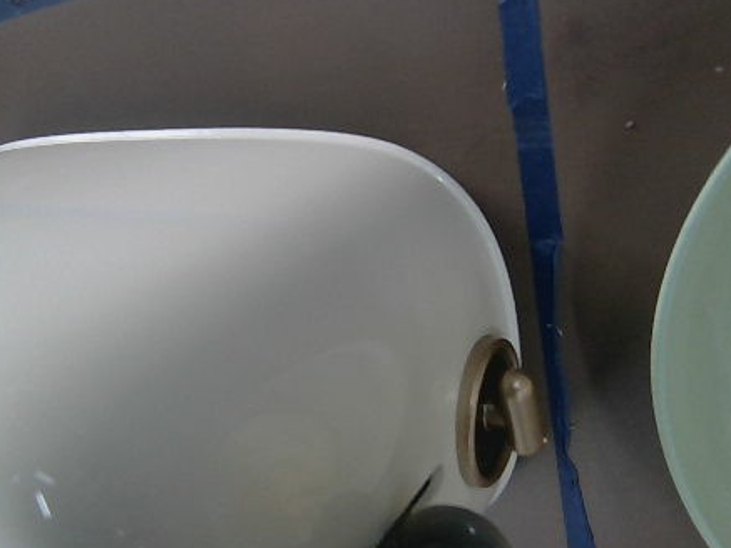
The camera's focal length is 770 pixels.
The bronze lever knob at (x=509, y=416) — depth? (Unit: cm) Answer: About 19.4cm.
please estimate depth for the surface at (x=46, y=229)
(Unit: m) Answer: About 0.163m.
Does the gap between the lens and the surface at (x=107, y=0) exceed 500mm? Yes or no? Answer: No.
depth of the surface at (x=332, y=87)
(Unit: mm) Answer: About 237mm.
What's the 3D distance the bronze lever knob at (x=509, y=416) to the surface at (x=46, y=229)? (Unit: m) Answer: About 0.117m.
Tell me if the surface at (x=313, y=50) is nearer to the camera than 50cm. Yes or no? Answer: Yes.
